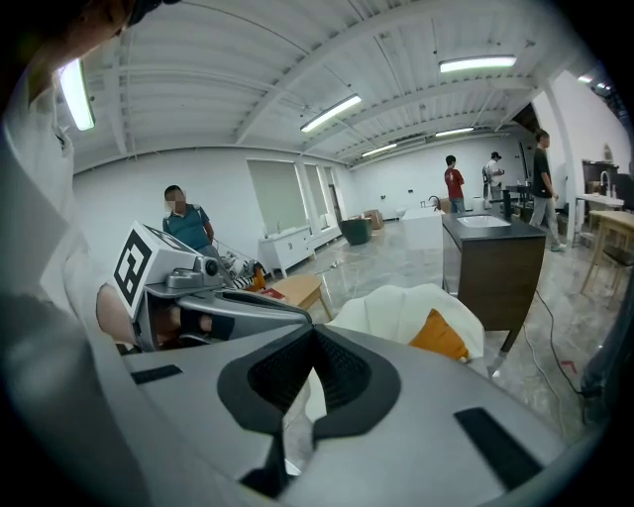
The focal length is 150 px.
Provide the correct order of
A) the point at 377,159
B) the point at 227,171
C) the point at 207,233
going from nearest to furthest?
the point at 207,233 < the point at 227,171 < the point at 377,159

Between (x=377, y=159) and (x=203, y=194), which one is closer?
(x=203, y=194)

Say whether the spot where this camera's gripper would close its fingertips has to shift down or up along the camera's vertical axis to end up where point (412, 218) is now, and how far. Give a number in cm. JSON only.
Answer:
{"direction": "up", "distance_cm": 60.7}

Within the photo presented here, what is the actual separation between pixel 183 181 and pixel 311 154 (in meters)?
3.380

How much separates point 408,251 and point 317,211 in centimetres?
287.5

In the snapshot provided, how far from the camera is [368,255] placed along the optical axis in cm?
279.5

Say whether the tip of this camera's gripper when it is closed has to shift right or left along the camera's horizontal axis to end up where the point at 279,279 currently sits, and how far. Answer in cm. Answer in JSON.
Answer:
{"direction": "left", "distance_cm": 66.4}

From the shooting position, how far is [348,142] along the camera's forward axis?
12.972ft

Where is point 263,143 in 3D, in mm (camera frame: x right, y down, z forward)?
(-1130, -2311, 2703)

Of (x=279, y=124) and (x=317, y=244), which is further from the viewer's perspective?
(x=317, y=244)

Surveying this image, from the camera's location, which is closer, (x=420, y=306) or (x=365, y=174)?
(x=420, y=306)

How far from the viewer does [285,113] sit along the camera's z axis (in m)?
2.102

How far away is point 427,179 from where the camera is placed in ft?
13.553

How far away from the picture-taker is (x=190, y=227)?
1.256 meters

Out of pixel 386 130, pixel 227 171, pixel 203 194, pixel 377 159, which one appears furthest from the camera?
pixel 377 159

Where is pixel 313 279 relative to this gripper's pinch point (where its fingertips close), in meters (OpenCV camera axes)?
(-0.013, 0.203, 1.190)

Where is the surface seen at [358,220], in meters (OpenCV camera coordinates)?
(0.968, -0.696, 3.309)

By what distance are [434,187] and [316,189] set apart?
159.41 inches

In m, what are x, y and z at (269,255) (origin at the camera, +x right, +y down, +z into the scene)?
(-0.868, 0.100, 2.760)

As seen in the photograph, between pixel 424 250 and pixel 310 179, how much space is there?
3.594 meters

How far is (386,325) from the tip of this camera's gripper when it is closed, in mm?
811

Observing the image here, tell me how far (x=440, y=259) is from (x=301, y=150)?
4017 mm

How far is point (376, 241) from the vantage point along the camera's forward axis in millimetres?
3570

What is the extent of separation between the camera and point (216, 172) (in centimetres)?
221.1

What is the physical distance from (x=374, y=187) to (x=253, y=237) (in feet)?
15.407

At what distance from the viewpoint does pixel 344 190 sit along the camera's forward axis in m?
5.038

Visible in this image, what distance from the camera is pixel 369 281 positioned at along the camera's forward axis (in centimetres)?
188.1
